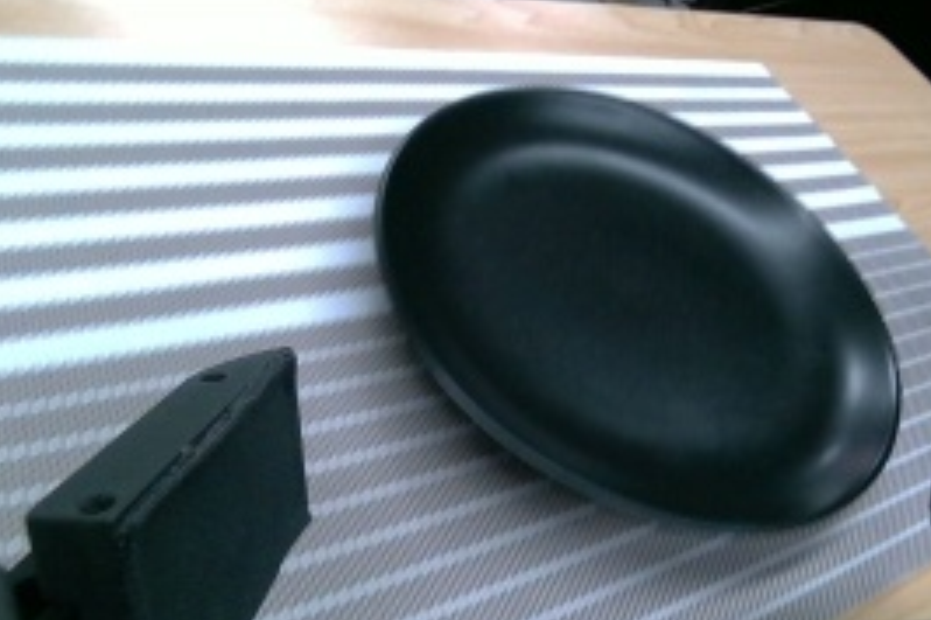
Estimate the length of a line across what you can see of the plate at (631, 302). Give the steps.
Real size ≈ 20.2 cm
Edge pixels: (397, 151), (878, 472)
Size in the image = √((878 - 397)² + (472 - 151)²) = 578 px
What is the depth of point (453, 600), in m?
0.21
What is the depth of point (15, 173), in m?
0.24
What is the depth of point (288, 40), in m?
0.34
